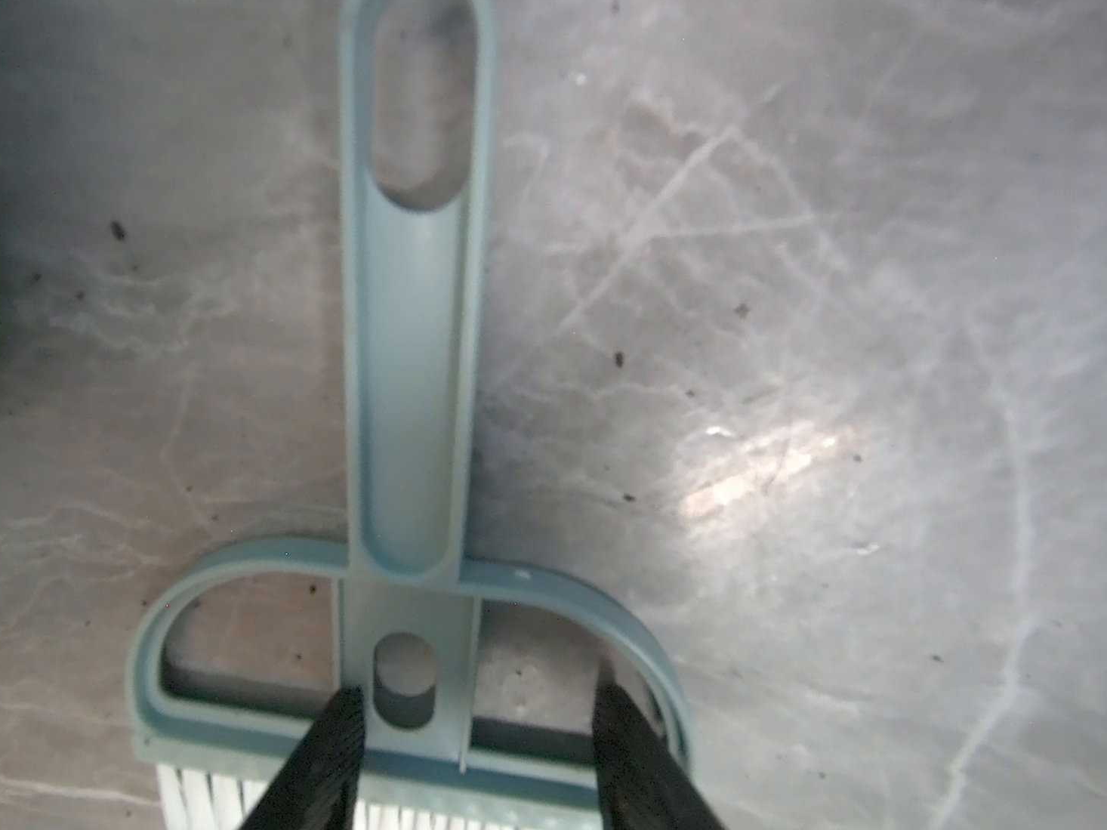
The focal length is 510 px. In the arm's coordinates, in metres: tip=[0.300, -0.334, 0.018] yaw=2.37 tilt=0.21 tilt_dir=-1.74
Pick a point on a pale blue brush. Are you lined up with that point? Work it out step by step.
Pale blue brush: pixel (411, 377)
Where the gripper would land: (476, 710)
Offset right in the picture ≈ -0.010 m
Offset up in the picture ≈ 0.060 m
Picture right, in the arm's axes = (cos(yaw), sin(yaw)) = (cos(2.37), sin(2.37)) = (-0.717, 0.697)
Picture up, in the arm's axes = (-sin(yaw), cos(yaw)) = (-0.697, -0.717)
Move = offset right * picture right + offset up * picture up = -0.010 * (-0.717, 0.697) + 0.060 * (-0.697, -0.717) = (-0.035, -0.050) m
Target = tip + move = (0.300, -0.334) + (-0.035, -0.050) = (0.265, -0.384) m
Distance to move = sqrt((-0.035)^2 + (-0.050)^2) = 0.061 m
Lined up (within 0.02 m)? 0.061 >= 0.02, so no
